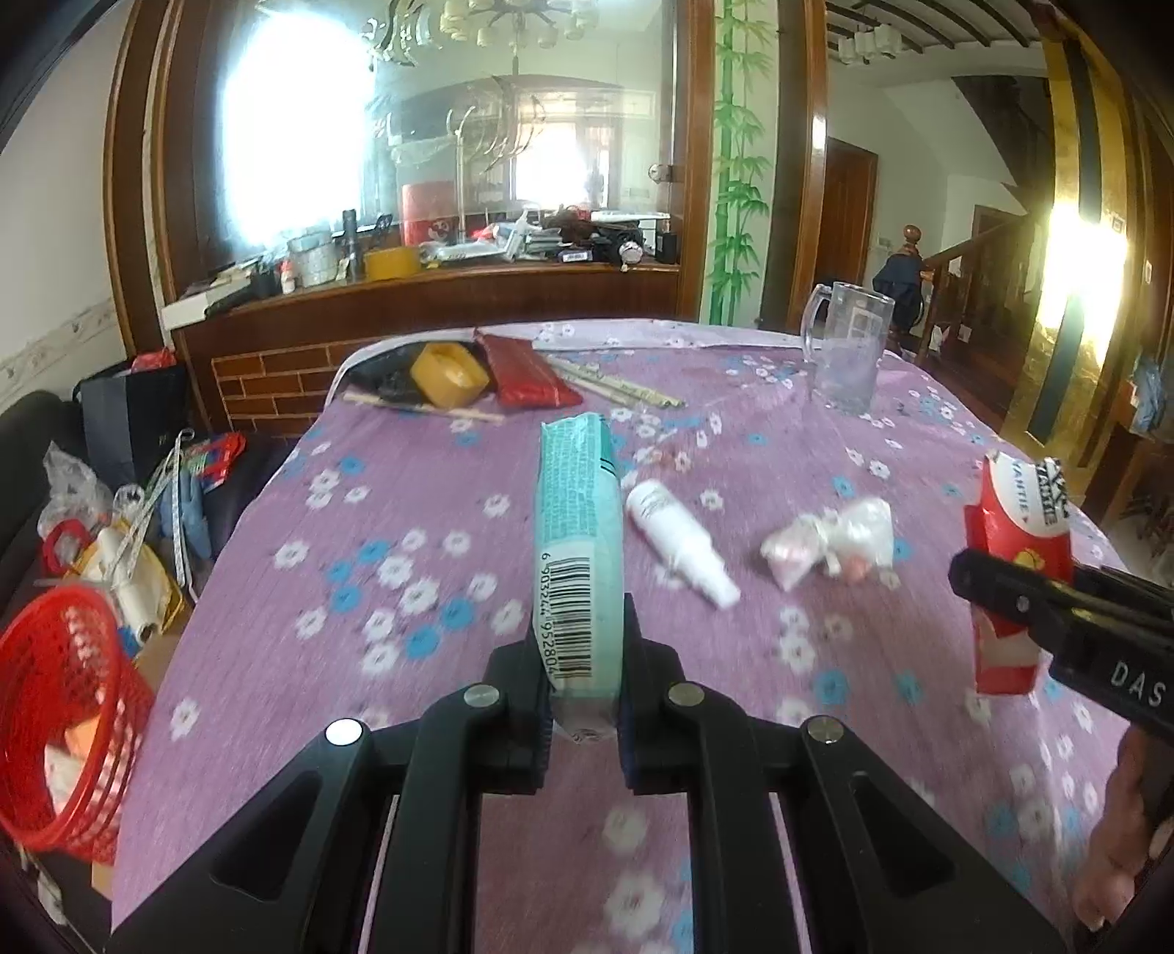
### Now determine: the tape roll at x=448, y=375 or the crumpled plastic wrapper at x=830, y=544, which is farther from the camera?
The tape roll

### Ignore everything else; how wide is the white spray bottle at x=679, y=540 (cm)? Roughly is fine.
3 cm

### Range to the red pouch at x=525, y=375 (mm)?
452 mm

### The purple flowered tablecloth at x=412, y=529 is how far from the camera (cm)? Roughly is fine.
29 cm

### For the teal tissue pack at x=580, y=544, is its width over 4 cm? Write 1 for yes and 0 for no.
0

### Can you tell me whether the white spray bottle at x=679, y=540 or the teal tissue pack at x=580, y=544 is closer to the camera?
The teal tissue pack

